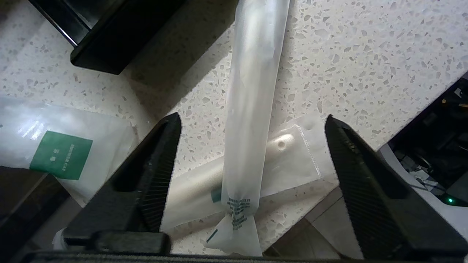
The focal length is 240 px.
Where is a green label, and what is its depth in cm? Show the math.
Position in the image: (60, 155)
Opposite edges: (54, 176), (67, 135)
Size in pixels = √((67 − 54)² + (176 − 135)²) = 43 px
Actual size ≈ 2.7 cm
Distance from the camera = focal length × actual size / size in pixels = 240 × 2.7 / 43 = 15.1 cm
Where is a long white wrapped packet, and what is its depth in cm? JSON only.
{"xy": [252, 91], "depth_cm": 14.3}
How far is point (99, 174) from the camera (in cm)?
17.2
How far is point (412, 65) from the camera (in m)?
0.154
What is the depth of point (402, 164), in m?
0.721
